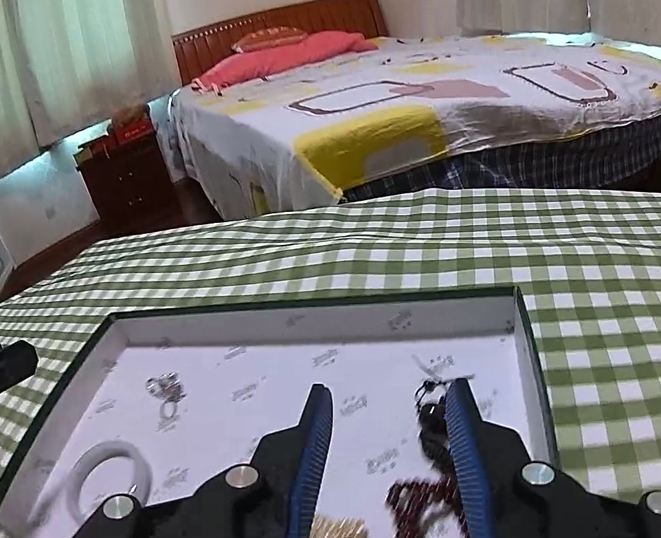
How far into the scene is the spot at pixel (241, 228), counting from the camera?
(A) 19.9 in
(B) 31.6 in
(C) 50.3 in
A
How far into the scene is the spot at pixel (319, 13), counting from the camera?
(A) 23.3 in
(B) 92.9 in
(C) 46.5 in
B
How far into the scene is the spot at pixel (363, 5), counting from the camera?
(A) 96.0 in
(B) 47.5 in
A
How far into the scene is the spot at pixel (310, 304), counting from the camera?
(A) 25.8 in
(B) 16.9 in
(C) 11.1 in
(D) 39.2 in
C
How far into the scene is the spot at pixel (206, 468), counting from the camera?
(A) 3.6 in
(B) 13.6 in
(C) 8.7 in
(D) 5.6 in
C
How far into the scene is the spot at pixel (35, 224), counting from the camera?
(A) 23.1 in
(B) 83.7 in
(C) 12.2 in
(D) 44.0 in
B
